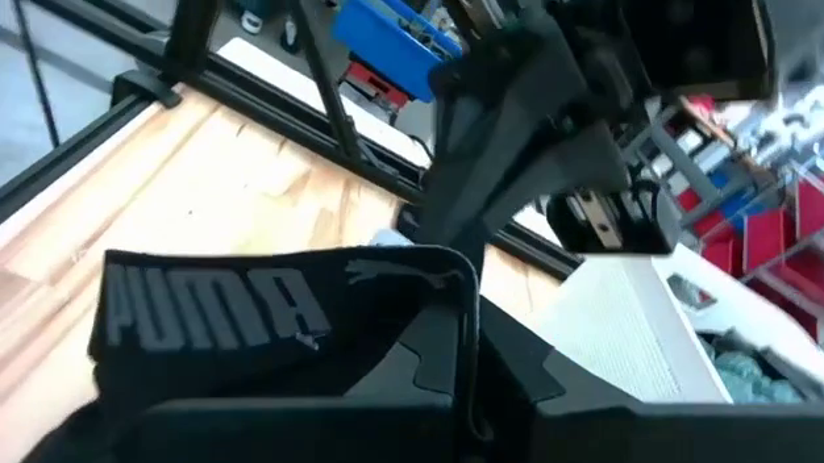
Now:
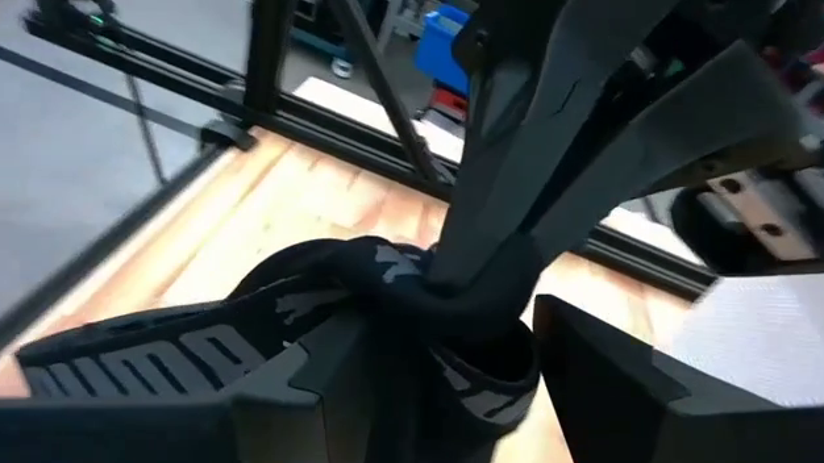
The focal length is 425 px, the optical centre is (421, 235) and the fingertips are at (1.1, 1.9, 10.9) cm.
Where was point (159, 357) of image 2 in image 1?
[222, 284]
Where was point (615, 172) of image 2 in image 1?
[534, 184]
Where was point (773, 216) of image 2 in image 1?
[604, 219]
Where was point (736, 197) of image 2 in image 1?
[587, 204]
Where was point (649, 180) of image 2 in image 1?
[548, 191]
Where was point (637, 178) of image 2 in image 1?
[542, 188]
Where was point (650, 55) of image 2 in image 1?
[559, 110]
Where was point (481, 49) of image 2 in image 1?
[451, 84]
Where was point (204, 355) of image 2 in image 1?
[265, 293]
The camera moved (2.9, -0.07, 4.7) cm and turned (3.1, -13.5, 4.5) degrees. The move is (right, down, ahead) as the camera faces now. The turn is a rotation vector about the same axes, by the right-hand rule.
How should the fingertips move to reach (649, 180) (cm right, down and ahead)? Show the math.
In image 1: (548, 191)
Lens distortion: small
Without the rotation = (548, 191) rotated by (-3.1, 13.5, -4.5) degrees = (663, 196)
Shift in y = 196 - 180 = 16 px
Pixels from centre = 196 - 235 = -39 px
Depth = (focal length * move down - pixels from centre * move ahead) / shift = (425 * (-0.07) - (-39) * 4.7) / 16 = (-29.75 - (-183.3)) / 16 = 153.55 / 16 = 9.6 cm
Right of the camera = (x - centre x) * depth / focal length = (649 - 421) * 9.6 / 425 = 5.2 cm
Down from the camera = (y - centre y) * depth / focal length = (180 - 235) * 9.6 / 425 = -1.2 cm
Offset = (right, down, depth) - fingertips = (5.2, -1.2, 9.6) - (1.1, 1.9, 10.9) = (4.1, -3.1, -1.3) cm
Between the fingers? no
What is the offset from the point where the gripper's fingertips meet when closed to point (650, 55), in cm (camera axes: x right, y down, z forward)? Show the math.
In image 1: (559, 110)
Lens distortion: small
Without the rotation = (559, 110) rotated by (-3.1, 13.5, -4.5) degrees = (667, 107)
Shift in y = 107 - 55 = 52 px
Pixels from centre = 107 - 235 = -128 px
Depth = (focal length * move down - pixels from centre * move ahead) / shift = (425 * (-0.07) - (-128) * 4.7) / 52 = (-29.75 - (-601.6)) / 52 = 571.85 / 52 = 11.0 cm
Right of the camera = (x - centre x) * depth / focal length = (650 - 421) * 11.0 / 425 = 5.9 cm
Down from the camera = (y - centre y) * depth / focal length = (55 - 235) * 11.0 / 425 = -4.7 cm
Offset = (right, down, depth) - fingertips = (5.9, -4.7, 11.0) - (1.1, 1.9, 10.9) = (4.8, -6.6, 0.1) cm
Between the fingers? no
